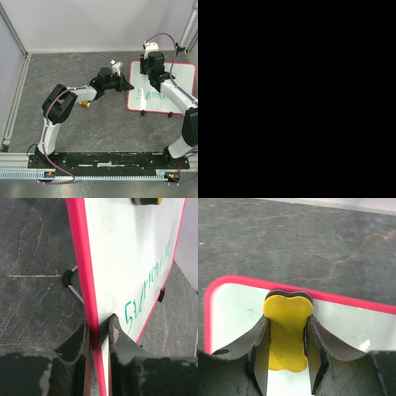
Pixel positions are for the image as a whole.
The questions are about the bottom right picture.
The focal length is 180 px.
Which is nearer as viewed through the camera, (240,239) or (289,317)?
(289,317)

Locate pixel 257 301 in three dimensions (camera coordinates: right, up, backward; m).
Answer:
(-0.033, -0.004, -0.147)

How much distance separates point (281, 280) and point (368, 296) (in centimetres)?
17.7

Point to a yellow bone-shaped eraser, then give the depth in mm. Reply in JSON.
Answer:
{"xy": [288, 306], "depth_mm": 131}

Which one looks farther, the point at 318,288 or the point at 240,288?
the point at 318,288

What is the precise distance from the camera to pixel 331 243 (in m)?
0.38

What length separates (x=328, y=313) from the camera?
15.5 cm

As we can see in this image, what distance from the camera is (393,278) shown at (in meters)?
0.38

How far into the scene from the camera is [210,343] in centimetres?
15.8

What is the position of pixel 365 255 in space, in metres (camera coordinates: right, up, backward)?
(0.146, 0.089, -0.385)

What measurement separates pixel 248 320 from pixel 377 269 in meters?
0.32

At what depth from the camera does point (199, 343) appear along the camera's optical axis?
1.009ft

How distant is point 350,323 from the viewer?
6.25 inches

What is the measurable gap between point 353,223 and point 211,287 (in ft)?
1.18

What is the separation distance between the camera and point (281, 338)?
13.8 centimetres

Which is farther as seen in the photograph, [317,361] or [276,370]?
[276,370]

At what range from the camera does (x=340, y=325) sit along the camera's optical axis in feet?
0.52

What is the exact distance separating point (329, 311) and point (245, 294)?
0.07 meters
